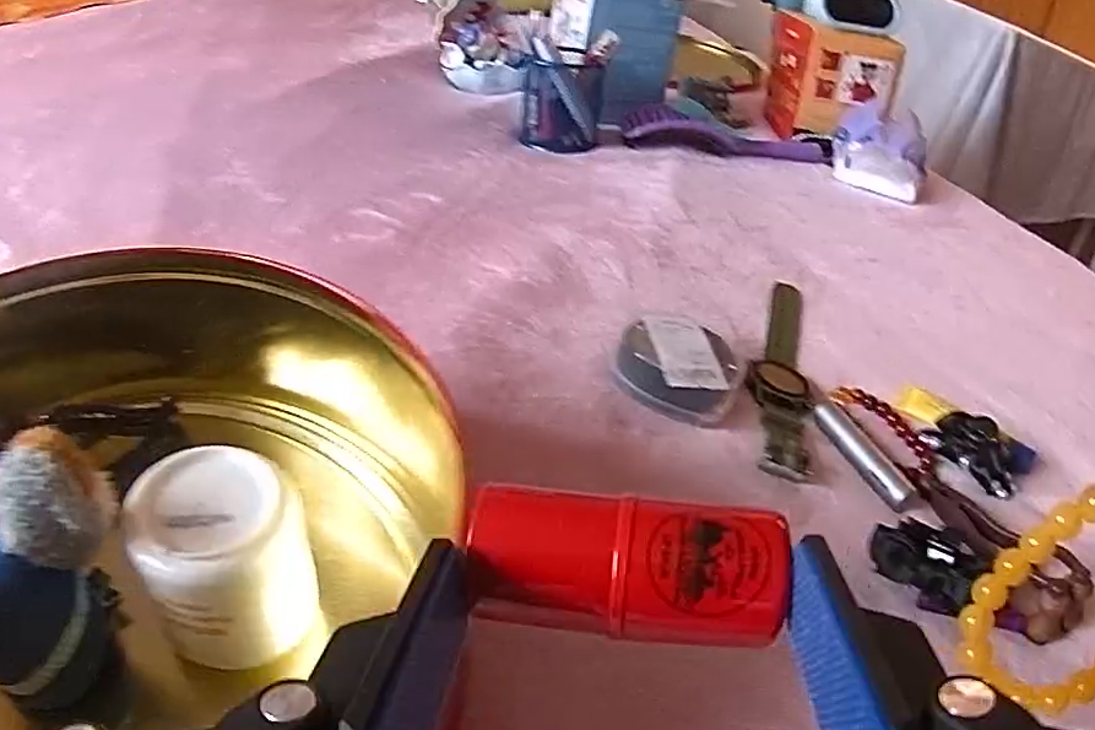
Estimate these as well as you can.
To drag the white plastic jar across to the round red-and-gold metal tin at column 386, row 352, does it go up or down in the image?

Up.

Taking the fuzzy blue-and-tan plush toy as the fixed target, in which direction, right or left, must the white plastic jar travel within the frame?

Left.

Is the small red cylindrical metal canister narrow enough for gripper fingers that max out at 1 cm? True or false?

False.

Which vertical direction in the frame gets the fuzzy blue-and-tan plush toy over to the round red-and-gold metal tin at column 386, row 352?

Up.

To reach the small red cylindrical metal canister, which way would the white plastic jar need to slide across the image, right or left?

Right.

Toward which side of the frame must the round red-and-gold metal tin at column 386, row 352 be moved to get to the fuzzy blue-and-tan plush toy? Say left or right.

Left.

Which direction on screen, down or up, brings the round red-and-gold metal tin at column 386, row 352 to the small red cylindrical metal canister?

Down.

